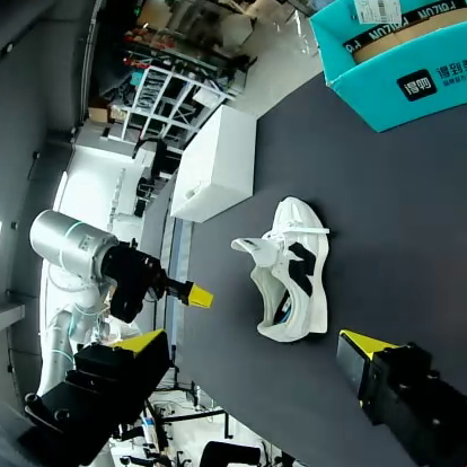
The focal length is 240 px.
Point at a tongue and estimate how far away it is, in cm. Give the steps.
Pixel: (263, 252)
Edge pixels: (242, 238), (275, 262)
Apparent size = sqrt((275 - 242)^2 + (262 - 238)^2) = 41 px
Actual size: about 6.8 cm
Depth = focal length * actual size / apparent size = 240 * 6.8 / 41 = 39.8 cm
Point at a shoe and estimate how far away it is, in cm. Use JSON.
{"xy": [288, 255], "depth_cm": 40.9}
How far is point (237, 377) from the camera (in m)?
0.611
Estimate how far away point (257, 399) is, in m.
0.522
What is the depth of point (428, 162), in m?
0.286
